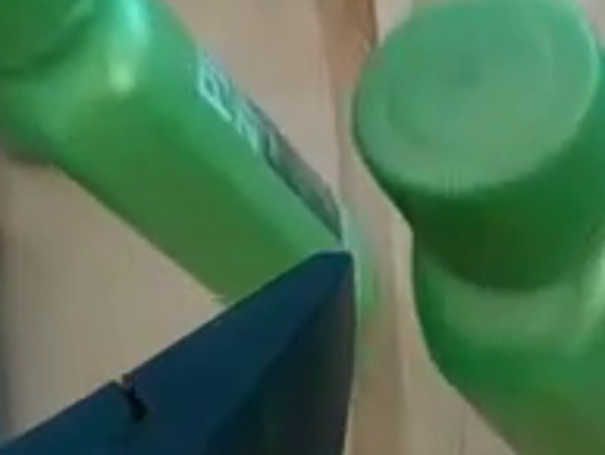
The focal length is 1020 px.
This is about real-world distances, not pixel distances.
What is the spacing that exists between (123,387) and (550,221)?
3.4 centimetres

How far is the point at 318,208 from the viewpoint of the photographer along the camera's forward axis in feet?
0.572

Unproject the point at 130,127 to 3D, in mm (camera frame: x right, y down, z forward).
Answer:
(-22, -14, 140)

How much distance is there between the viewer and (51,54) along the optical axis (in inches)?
5.27

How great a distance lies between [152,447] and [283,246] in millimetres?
100

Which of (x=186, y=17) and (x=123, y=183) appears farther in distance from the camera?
(x=186, y=17)

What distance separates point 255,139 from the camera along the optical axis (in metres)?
0.159

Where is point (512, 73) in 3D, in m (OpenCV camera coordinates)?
(0.017, -0.012, 0.080)

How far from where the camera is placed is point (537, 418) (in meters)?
0.097

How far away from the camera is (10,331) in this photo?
232 mm

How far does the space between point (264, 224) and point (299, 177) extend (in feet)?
0.042

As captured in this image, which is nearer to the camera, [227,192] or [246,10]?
[227,192]

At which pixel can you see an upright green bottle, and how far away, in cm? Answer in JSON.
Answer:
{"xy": [565, 283], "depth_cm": 8.6}

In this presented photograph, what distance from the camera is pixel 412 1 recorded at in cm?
22.6

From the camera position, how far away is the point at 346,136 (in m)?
0.215

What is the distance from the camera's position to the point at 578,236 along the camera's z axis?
8.3 cm
